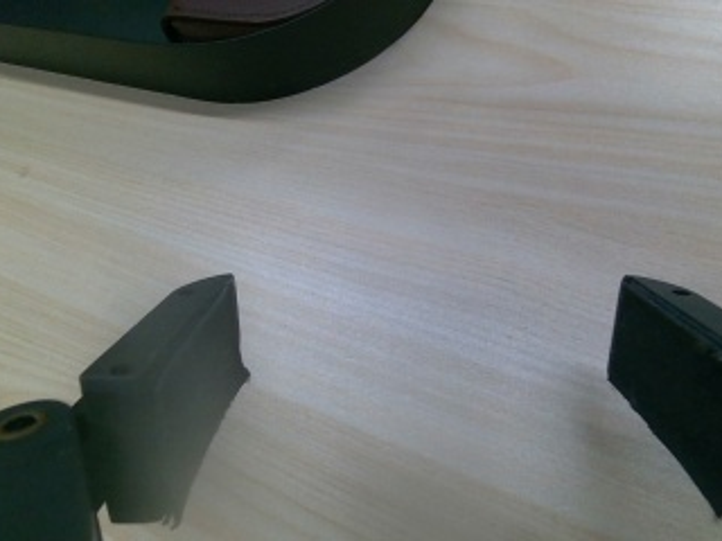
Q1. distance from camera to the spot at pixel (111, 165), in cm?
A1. That's 19.8 centimeters.

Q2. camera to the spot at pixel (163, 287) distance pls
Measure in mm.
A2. About 167 millimeters.

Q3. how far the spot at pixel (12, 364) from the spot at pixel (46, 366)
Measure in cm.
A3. ~1.4 centimeters

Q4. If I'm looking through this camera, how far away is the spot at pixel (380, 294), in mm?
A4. About 145 millimeters from the camera.

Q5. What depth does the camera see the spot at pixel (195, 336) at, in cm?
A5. The camera is 8.2 centimeters from the spot at pixel (195, 336).

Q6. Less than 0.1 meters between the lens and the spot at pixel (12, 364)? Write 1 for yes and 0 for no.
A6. 0

